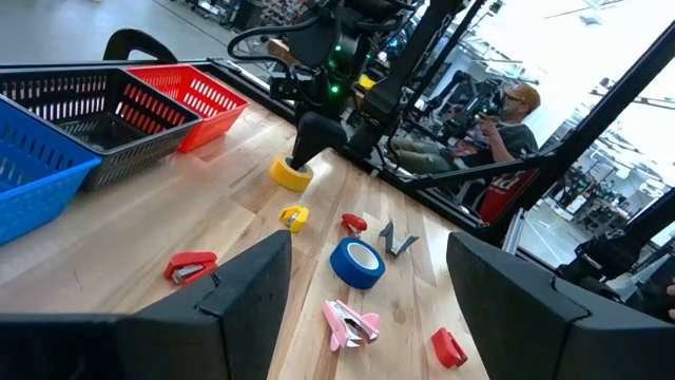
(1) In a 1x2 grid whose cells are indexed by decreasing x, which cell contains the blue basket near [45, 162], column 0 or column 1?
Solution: Column 1
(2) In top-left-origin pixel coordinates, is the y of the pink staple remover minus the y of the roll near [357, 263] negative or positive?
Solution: Positive
